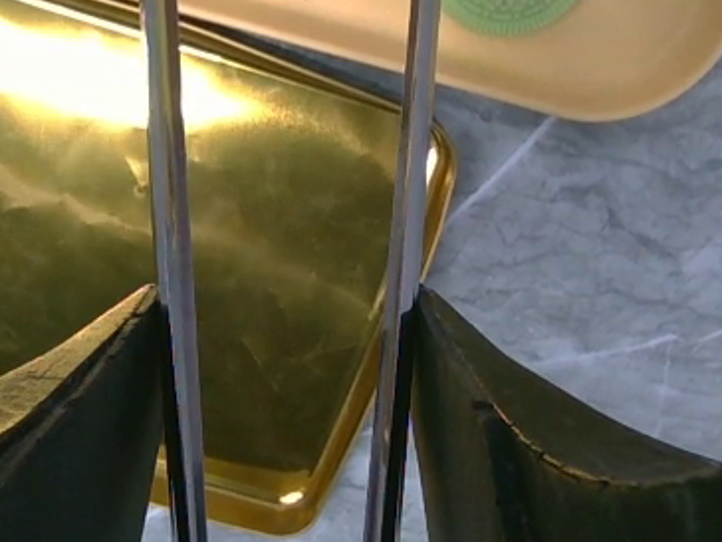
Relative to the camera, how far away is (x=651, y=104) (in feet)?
0.70

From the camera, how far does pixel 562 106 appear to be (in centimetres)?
21.7

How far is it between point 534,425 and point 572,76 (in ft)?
0.52

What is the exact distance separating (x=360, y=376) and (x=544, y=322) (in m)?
0.07

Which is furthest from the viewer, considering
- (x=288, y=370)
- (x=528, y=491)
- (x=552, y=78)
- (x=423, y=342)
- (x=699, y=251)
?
(x=288, y=370)

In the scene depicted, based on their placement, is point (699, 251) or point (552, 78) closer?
point (552, 78)

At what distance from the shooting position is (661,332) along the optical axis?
26.6 centimetres

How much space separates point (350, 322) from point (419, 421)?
0.14m

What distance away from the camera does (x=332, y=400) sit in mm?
284

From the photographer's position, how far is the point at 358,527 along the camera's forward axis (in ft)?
1.04

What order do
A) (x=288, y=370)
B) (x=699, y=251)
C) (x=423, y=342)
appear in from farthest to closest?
(x=288, y=370), (x=699, y=251), (x=423, y=342)

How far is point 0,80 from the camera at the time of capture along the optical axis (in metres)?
0.23

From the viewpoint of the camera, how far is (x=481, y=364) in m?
0.10

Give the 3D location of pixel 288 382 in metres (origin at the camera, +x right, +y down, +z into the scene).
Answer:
(-0.026, 0.039, 0.282)

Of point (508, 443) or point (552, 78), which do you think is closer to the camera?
point (508, 443)

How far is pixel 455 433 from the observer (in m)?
0.10

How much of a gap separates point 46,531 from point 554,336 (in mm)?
210

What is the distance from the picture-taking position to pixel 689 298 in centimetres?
25.9

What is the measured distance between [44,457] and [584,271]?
204mm

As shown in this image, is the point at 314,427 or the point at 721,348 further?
the point at 314,427

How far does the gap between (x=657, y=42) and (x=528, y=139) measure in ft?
0.14

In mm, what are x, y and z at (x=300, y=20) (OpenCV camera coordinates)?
(-17, -70, 214)

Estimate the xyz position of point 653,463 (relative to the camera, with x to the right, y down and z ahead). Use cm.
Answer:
(2.5, 1.6, 6.9)
